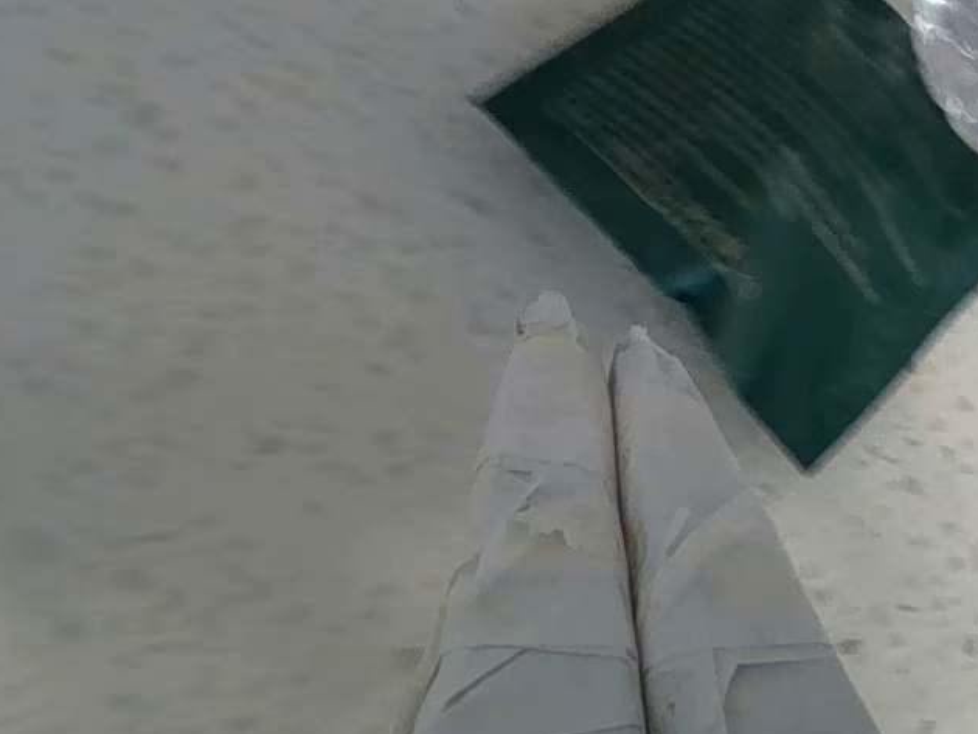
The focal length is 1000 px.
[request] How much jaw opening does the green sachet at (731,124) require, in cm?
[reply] 7.3
